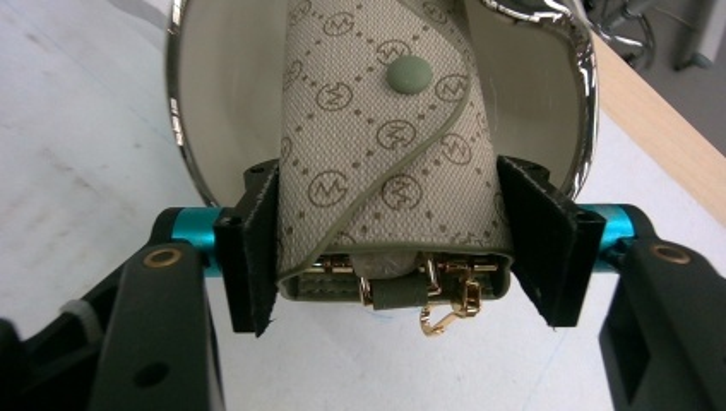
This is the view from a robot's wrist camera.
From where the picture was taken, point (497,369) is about 19.4 cm away.
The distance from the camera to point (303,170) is 9.4 cm.
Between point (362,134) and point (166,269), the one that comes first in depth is point (166,269).
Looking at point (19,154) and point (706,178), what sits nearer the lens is point (19,154).
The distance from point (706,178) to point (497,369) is 24.8 cm.
